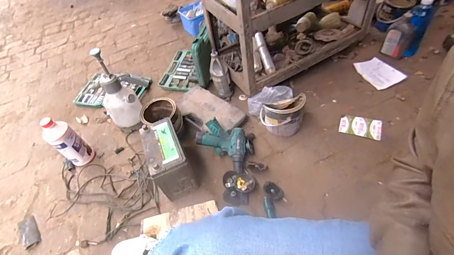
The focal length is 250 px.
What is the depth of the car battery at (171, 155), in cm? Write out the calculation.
Edges: (144, 124), (178, 198)
Real size ≈ 30.2 cm
Size in the image = √((178 - 144)² + (198 - 124)²) = 81 px
Depth = focal length × real size / size in the image = 250 × 30.2 / 81 = 93.2 cm
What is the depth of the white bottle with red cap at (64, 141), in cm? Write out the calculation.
Edges: (42, 118), (87, 163)
Real size ≈ 25.4 cm
Size in the image = √((87 - 42)² + (163 - 118)²) = 64 px
Depth = focal length × real size / size in the image = 250 × 25.4 / 64 = 99.2 cm
